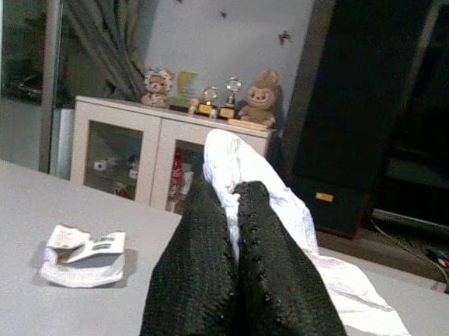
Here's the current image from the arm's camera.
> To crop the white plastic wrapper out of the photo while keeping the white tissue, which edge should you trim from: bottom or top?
Bottom
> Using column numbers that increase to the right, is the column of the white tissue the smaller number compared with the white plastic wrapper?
No
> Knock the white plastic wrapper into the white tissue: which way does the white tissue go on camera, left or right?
Right
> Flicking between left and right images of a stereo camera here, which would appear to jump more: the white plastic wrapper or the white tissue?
The white tissue
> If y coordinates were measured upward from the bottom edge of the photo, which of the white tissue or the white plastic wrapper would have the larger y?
The white tissue
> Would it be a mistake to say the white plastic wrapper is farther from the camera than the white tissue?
No
